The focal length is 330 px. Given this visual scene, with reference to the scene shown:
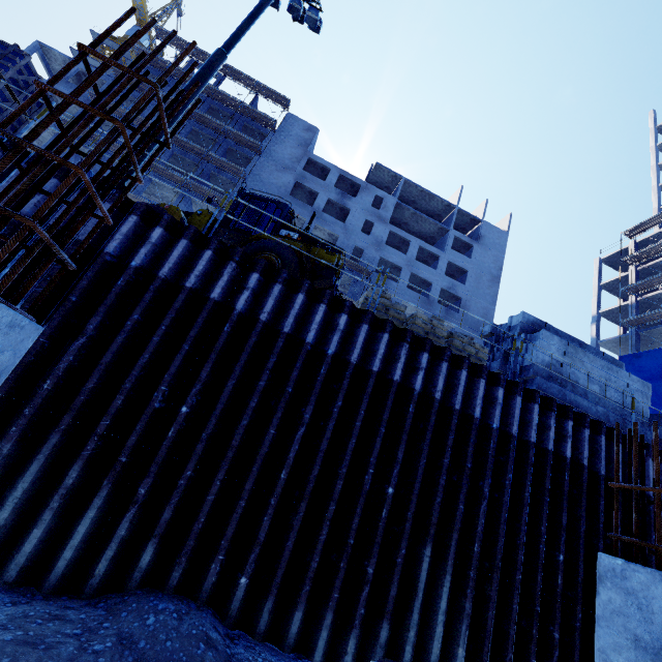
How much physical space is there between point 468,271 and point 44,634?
42.9 meters

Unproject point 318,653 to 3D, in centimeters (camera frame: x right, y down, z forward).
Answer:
(-20, 500, 514)

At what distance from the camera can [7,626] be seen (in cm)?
372

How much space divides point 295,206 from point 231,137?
9259 millimetres

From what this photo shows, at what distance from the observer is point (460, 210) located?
142ft

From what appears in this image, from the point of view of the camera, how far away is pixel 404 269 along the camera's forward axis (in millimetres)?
37625

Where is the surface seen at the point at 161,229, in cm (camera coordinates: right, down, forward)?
(-328, -197, 641)

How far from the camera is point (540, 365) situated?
8.46 m

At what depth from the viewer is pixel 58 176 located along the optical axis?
6.15 meters

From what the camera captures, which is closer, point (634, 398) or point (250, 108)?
point (634, 398)

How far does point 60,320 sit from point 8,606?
12.7ft

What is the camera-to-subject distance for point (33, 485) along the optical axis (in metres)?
4.81

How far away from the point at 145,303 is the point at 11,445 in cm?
277

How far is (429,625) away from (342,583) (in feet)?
5.84

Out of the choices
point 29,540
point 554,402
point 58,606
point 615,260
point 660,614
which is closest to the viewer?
point 660,614

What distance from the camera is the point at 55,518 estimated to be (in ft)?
15.6

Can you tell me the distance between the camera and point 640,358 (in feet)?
99.1

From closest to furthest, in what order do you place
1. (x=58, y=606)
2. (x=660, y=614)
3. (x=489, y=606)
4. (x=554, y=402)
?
(x=660, y=614) < (x=58, y=606) < (x=489, y=606) < (x=554, y=402)

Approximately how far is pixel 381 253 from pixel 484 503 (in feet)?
109

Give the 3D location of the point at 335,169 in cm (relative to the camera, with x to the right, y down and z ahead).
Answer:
(55, -1910, 3906)

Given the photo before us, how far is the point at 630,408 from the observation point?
948 centimetres

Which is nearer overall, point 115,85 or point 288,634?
point 115,85

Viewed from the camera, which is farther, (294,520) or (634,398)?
(634,398)
